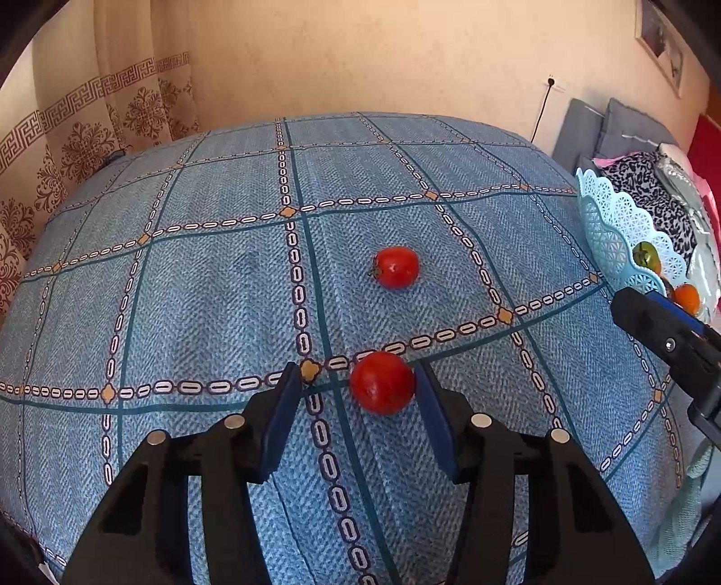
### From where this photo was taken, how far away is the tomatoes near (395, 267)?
15.7 cm

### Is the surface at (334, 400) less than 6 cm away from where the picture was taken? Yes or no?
No

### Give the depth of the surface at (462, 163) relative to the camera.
27.9 cm

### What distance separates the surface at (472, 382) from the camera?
13.5 cm

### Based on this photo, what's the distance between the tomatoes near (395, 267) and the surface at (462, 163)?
21.0 cm

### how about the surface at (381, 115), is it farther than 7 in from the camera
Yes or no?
Yes

